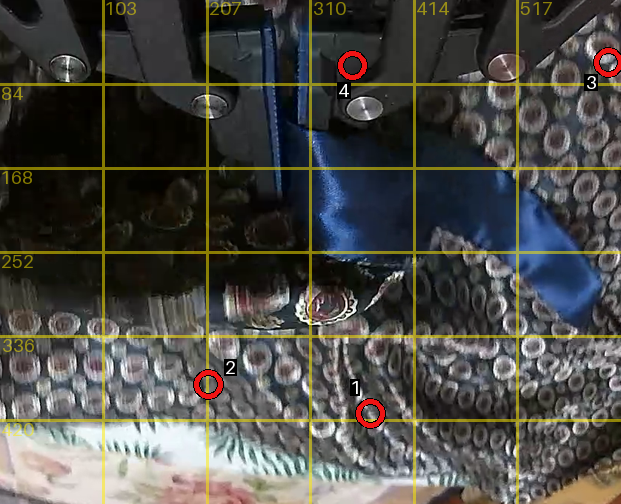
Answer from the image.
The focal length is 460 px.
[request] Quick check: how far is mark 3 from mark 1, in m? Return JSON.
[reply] {"value_m": 0.242}
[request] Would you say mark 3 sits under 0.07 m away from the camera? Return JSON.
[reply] {"value": false}
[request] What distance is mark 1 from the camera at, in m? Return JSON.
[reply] {"value_m": 0.280}
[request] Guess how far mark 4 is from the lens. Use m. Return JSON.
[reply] {"value_m": 0.075}
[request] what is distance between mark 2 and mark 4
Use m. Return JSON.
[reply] {"value_m": 0.205}
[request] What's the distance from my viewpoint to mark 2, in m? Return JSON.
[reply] {"value_m": 0.239}
